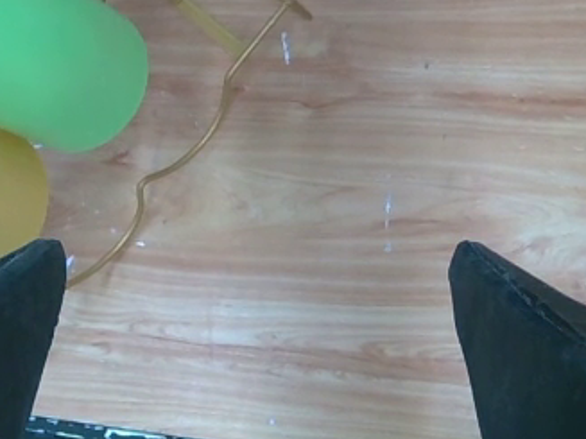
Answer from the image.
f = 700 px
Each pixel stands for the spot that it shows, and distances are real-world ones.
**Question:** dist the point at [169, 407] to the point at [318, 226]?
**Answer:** About 172 millimeters

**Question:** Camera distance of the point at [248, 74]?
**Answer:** About 533 millimeters

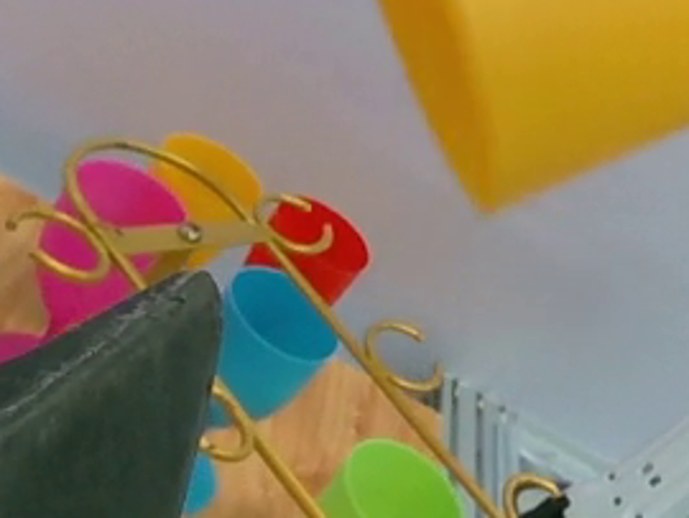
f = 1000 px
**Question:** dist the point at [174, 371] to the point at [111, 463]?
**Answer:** About 21 millimeters

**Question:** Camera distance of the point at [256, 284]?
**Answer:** About 700 millimeters

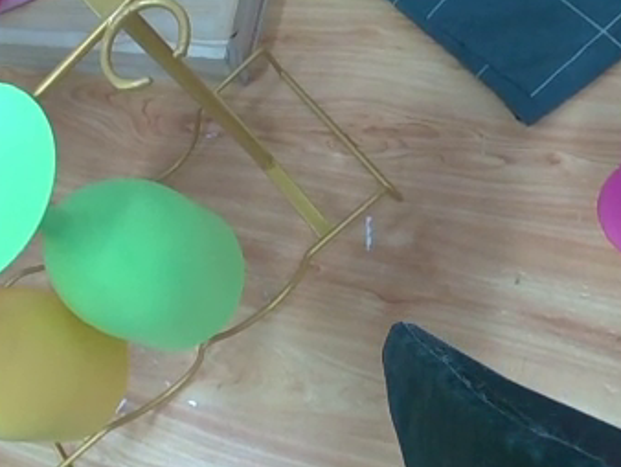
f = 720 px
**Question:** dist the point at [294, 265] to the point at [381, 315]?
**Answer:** About 75 millimeters

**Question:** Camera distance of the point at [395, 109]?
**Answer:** About 563 millimeters

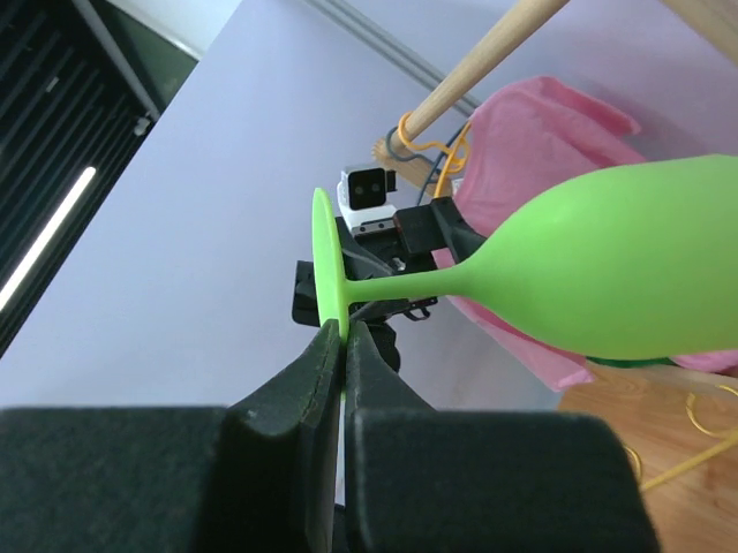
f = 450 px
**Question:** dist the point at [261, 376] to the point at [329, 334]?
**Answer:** About 759 millimeters

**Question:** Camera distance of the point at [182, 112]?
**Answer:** About 856 millimeters

